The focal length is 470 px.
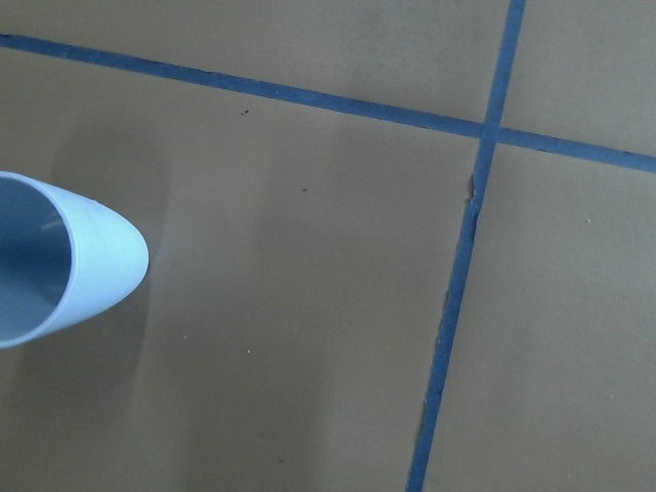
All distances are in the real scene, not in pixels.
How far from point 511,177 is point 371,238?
98mm

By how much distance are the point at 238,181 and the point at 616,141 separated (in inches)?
9.64

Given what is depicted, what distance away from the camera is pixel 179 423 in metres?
0.308

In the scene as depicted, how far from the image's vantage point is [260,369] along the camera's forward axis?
1.007ft

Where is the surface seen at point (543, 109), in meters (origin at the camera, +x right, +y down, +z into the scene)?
(0.138, -0.087, 0.305)

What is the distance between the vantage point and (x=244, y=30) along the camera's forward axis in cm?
31.3

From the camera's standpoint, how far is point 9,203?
0.244m

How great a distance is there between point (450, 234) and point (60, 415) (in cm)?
28.1

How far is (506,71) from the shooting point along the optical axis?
0.306 m

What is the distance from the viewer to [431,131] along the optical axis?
307 millimetres

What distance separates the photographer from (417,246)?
305 mm

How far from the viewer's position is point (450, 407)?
0.302 m

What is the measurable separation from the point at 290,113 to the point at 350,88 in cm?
4.2

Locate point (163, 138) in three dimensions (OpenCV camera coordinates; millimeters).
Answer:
(-109, -70, 313)

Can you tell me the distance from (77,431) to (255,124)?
0.233 meters

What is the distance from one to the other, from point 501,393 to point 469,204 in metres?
0.122

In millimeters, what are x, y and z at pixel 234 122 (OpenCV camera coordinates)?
(-62, -80, 312)

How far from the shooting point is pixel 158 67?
0.315 metres
